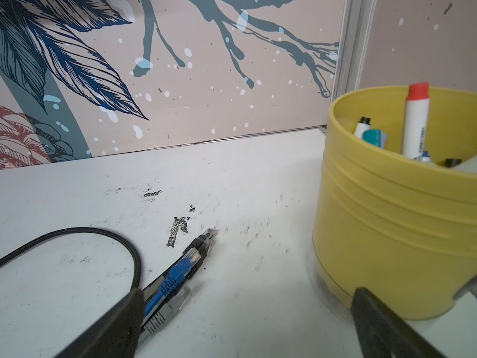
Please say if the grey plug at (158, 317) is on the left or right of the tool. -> Left, that's it.
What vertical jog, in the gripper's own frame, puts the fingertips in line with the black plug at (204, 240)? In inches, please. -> Move the gripper 3.2 in down.
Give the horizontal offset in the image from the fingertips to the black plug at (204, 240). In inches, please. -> That's 2.0 in left.
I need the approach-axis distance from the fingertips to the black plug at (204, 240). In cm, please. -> Estimated 12.5 cm.
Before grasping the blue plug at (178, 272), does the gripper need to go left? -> yes
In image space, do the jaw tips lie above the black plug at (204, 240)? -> No.
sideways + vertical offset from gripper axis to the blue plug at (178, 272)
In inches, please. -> It's 2.5 in left and 2.8 in down in the gripper's frame.
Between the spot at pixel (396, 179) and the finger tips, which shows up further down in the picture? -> In the picture, the finger tips appear further down.
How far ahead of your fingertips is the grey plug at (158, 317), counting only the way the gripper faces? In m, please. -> Still 0.048 m.
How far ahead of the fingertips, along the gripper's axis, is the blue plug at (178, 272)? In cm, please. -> That'd be 7.4 cm.
